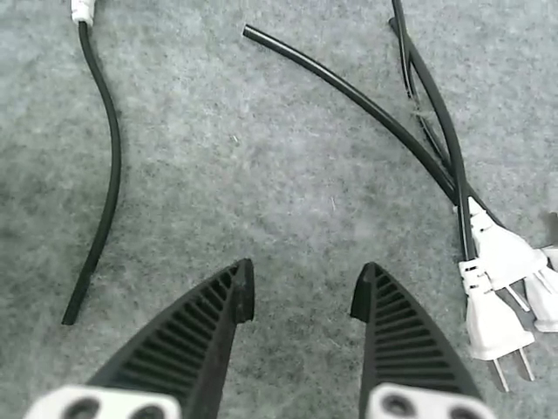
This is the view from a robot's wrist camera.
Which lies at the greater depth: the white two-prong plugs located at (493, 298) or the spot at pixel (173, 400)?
The white two-prong plugs located at (493, 298)
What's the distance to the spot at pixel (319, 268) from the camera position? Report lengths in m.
Approximately 0.164 metres
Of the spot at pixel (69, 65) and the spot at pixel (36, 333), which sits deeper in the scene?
The spot at pixel (69, 65)
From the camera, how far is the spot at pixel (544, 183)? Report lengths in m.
Approximately 0.200 metres
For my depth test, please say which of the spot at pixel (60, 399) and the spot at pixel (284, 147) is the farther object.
The spot at pixel (284, 147)
